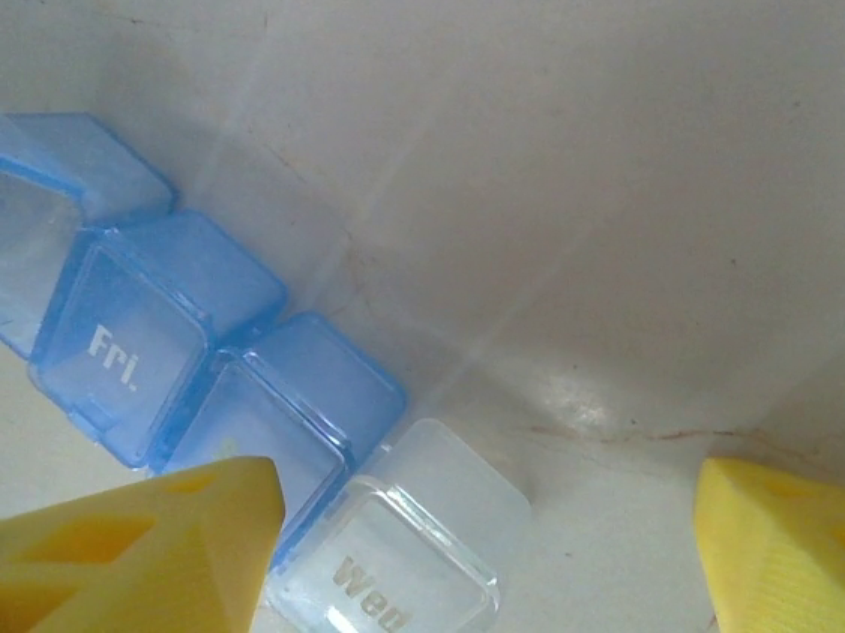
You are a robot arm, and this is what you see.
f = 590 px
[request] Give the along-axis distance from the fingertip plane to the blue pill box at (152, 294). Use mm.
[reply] 10 millimeters
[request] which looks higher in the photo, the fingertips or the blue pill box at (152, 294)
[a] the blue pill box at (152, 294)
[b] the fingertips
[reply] a
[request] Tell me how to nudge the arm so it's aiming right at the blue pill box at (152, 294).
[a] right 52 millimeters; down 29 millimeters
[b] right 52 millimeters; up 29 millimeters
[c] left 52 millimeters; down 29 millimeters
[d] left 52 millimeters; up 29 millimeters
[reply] d
